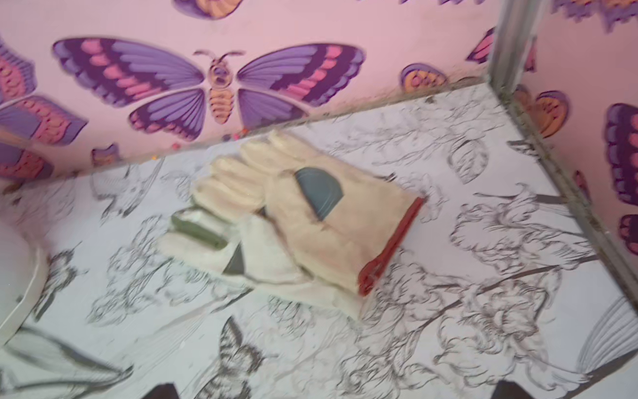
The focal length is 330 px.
If I'm looking through this camera, how far away is the surface at (x=536, y=12)? Give it in mm.
Close to 406 mm.

From this vantage point, how far off is the surface at (x=35, y=88)? Give it in mm.
Estimated at 445 mm.

How far does the surface at (x=243, y=68) lie from the point of view of this shot? Give it in mm.
453 mm, roughly.

What depth would a depth sensor at the camera report for the surface at (x=433, y=358)? Give it in mm.
Around 275 mm.

Depth reading at the surface at (x=292, y=240)? Give it in mm.
It's roughly 348 mm from the lens.

